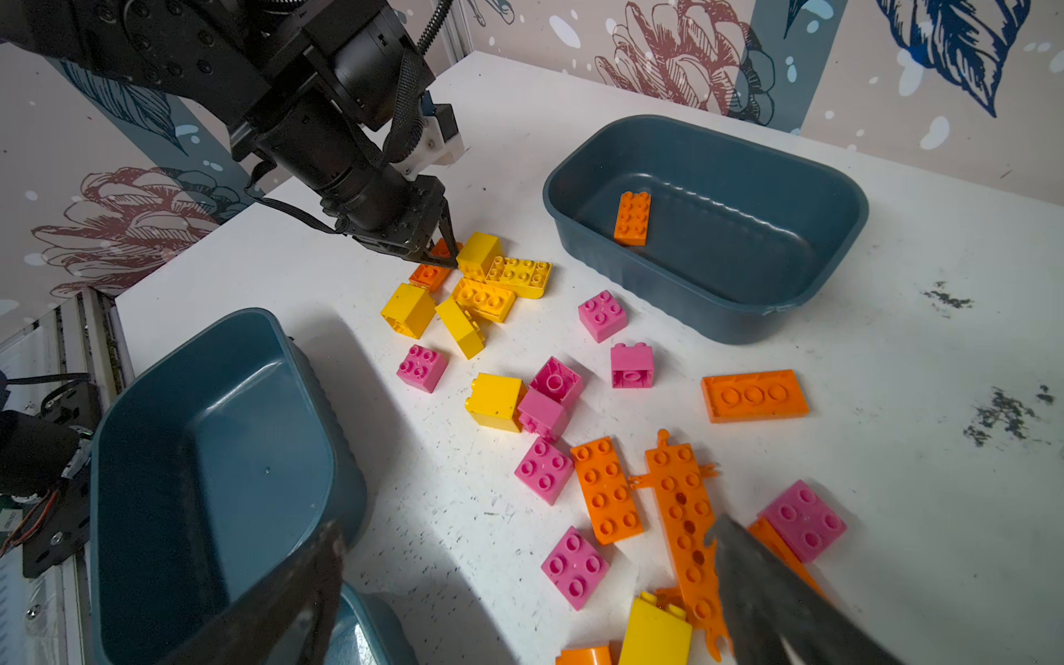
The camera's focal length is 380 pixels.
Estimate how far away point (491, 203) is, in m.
0.472
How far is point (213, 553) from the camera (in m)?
0.303
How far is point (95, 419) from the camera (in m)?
0.403
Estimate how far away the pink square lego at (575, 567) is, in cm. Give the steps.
True size: about 3.2 cm
Endpoints: (556, 587), (595, 549)
Apparent size = sqrt((595 - 556)^2 + (587 - 549)^2) = 54 px
Distance = focal length * true size / apparent size = 380 * 3.2 / 54 = 22.5 cm
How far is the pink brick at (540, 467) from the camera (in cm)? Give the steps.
True size: about 3.3 cm
Endpoints: (525, 457), (565, 484)
Apparent size = sqrt((565 - 525)^2 + (484 - 457)^2) = 48 px
Distance = focal length * true size / apparent size = 380 * 3.3 / 48 = 26.1 cm
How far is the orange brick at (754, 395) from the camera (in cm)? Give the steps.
True size: about 3.3 cm
Endpoints: (753, 373), (757, 419)
Apparent size = sqrt((757 - 753)^2 + (419 - 373)^2) = 46 px
Distance = focal length * true size / apparent size = 380 * 3.3 / 46 = 27.3 cm
